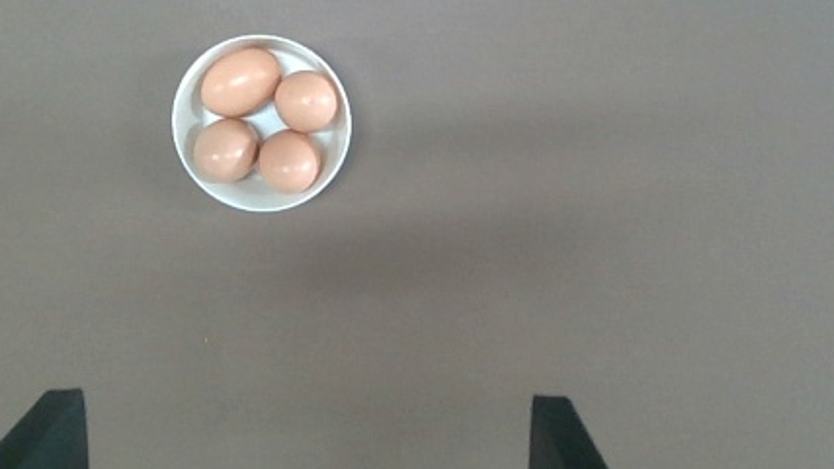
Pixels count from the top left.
What's the lateral misalignment of the brown egg @ [237, 85] relative to the jaws?
a. right by 7.2 cm b. left by 7.2 cm
Answer: b
Along the direction of approach, how far does the egg bowl @ [250, 192] lie ahead of the tips?
a. 24.1 cm b. 35.9 cm c. 53.6 cm
Answer: b
How far left or right of the fingertips is the egg bowl @ [250, 192]?
a. left by 6.5 cm b. right by 6.5 cm
Answer: a
Forward gap along the tool axis between gripper tips and the brown egg @ [237, 85]?
a. 19.0 cm b. 35.2 cm
Answer: b
vertical distance from gripper axis to the brown egg @ [237, 85] (gripper frame)?
a. up by 5.4 cm b. down by 5.4 cm
Answer: a
